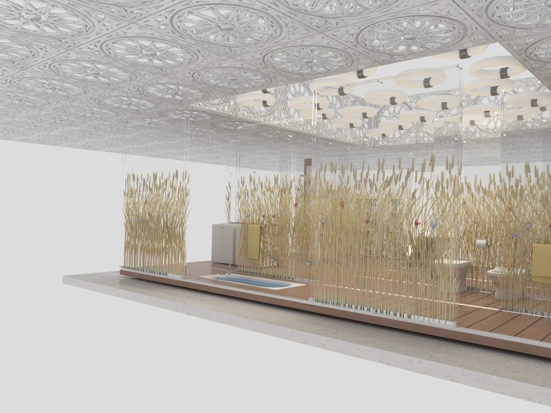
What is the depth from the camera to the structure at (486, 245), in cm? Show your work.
Edges: (475, 244), (492, 245)
Physical span across the line of sight ≈ 23.8 cm
Span in the image = √((492 − 475)² + (245 − 244)²) = 17 px
Focal length ≈ 480 px
Depth = focal length × physical span / span in the image = 480 × 23.8 / 17 = 672.0 cm
